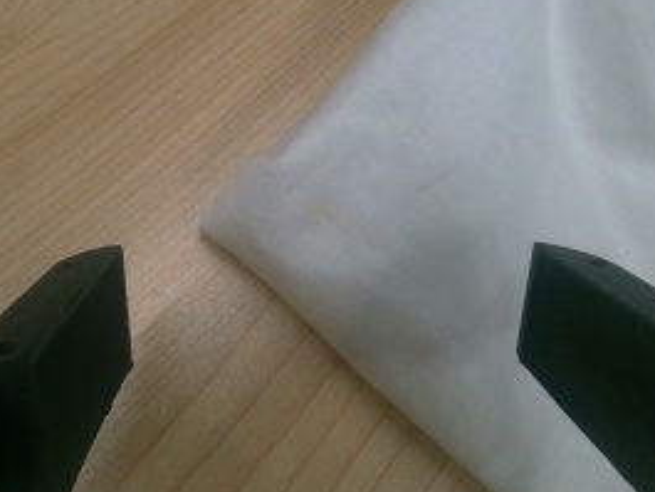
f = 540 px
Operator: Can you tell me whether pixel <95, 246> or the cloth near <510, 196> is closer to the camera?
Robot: Pixel <95, 246> and the cloth near <510, 196> differ in depth, and the closer of them is pixel <95, 246>.
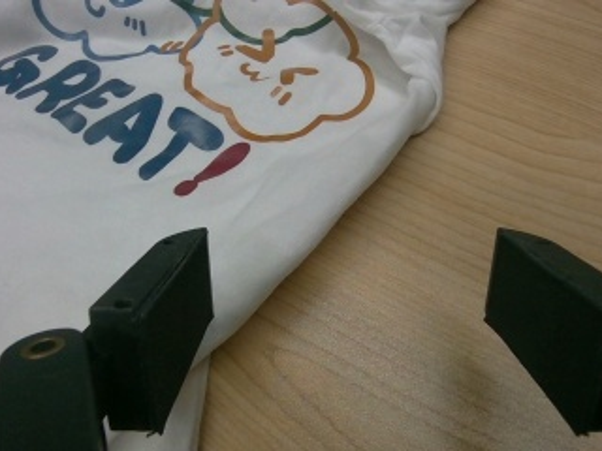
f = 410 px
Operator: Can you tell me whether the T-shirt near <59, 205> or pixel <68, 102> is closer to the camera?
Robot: The T-shirt near <59, 205> and pixel <68, 102> differ in depth, and the closer of them is the T-shirt near <59, 205>.
